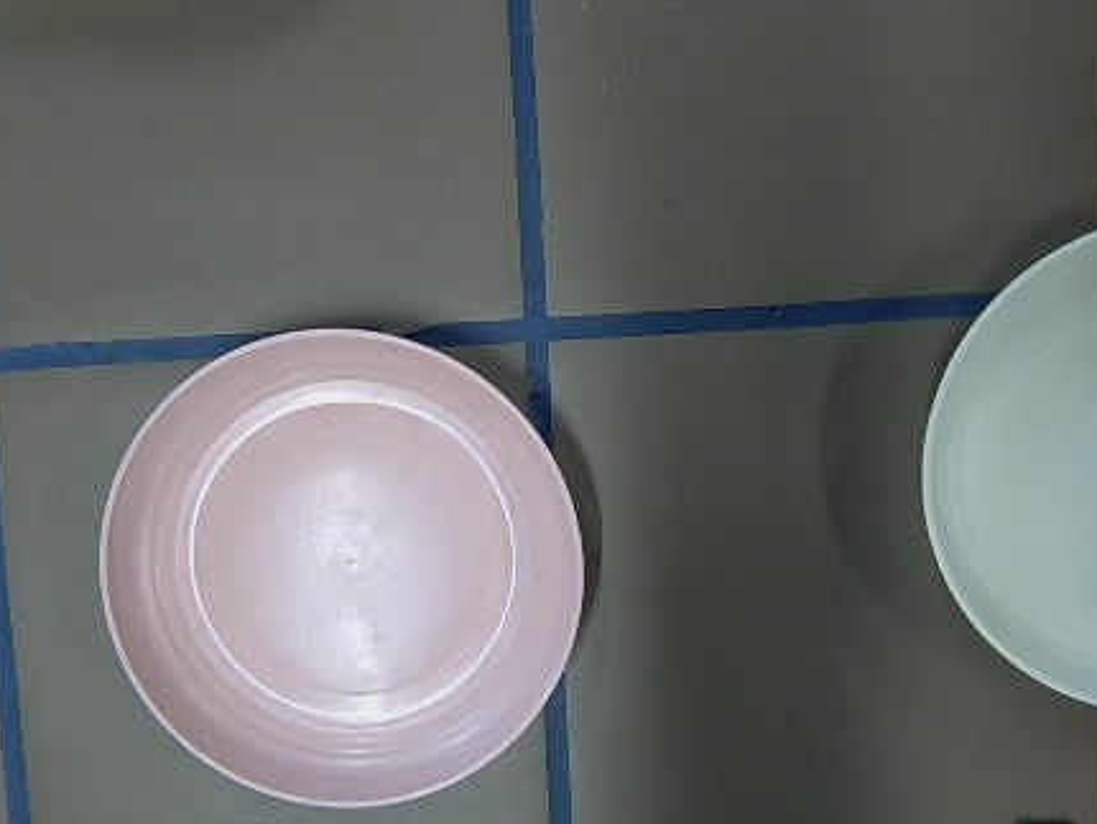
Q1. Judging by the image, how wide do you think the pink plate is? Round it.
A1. 20 cm

